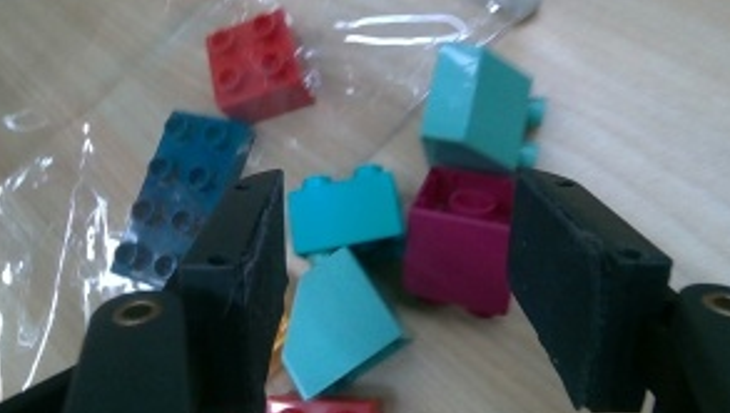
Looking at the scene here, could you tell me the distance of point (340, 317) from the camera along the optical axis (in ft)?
0.480

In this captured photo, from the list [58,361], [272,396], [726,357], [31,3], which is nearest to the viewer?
[726,357]

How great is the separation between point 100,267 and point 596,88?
0.187 meters

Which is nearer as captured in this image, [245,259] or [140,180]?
[245,259]

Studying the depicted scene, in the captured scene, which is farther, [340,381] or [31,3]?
[31,3]

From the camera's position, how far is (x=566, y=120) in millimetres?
179

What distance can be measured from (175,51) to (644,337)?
20.1cm

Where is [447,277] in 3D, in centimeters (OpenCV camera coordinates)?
(2.3, 2.0, 15.3)

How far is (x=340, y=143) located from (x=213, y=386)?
0.418ft

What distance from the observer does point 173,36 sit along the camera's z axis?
0.220m

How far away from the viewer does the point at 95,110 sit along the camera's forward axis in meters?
0.217

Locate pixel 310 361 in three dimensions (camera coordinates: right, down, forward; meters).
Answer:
(-0.014, 0.041, 0.144)

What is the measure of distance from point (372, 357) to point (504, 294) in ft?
0.130

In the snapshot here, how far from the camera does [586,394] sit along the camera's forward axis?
7.9 cm

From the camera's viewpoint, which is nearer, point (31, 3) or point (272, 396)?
point (272, 396)

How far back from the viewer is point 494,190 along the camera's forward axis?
0.543 ft

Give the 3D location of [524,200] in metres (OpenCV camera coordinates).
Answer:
(0.029, -0.001, 0.098)

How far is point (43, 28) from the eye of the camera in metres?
0.235

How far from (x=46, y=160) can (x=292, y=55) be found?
0.377ft

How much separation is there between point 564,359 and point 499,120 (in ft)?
0.294

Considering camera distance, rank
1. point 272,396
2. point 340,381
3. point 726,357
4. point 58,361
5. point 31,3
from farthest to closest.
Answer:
point 31,3, point 58,361, point 272,396, point 340,381, point 726,357

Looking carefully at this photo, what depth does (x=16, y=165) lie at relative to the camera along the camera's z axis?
218 millimetres

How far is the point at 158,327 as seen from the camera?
6.5 cm
